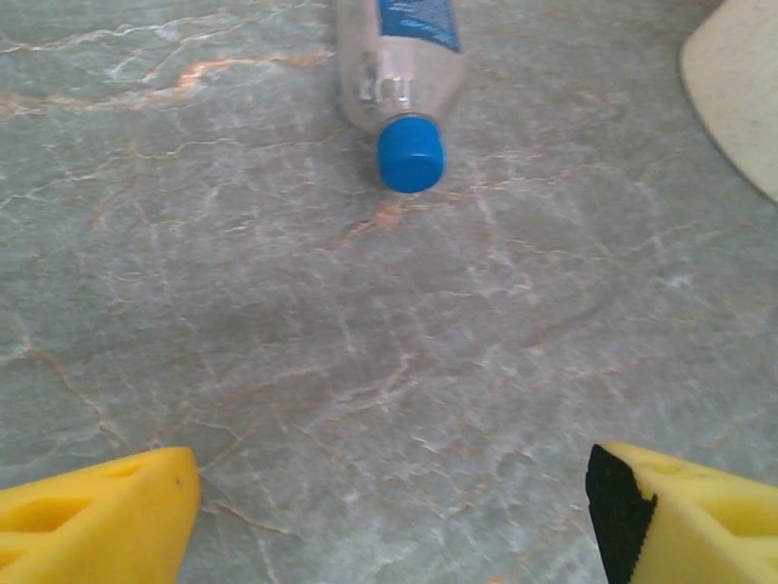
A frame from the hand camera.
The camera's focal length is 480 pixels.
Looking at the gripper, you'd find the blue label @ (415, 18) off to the right in this shot.
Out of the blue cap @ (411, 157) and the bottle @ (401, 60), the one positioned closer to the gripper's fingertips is the blue cap.
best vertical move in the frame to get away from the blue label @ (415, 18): down
